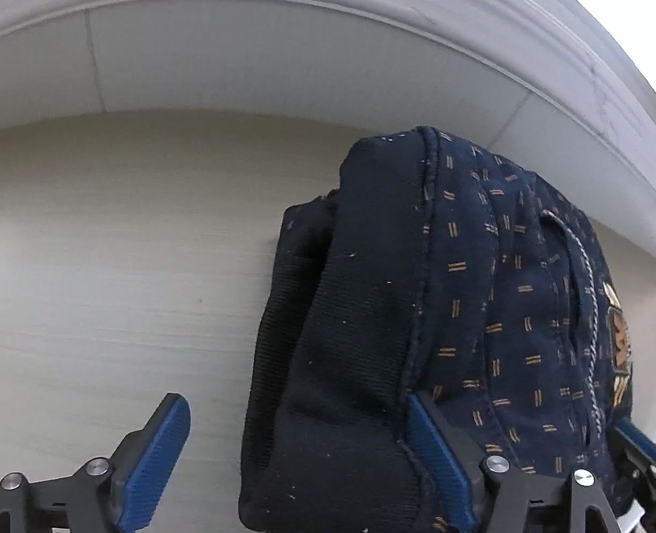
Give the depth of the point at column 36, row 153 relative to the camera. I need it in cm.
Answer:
20.8 centimeters.
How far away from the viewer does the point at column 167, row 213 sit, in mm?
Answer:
213 millimeters.
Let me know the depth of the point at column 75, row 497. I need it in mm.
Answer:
43 millimeters.
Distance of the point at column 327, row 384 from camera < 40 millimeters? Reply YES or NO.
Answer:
NO.
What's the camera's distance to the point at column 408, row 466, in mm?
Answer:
88 millimeters.
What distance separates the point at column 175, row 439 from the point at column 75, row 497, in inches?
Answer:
1.7 inches.
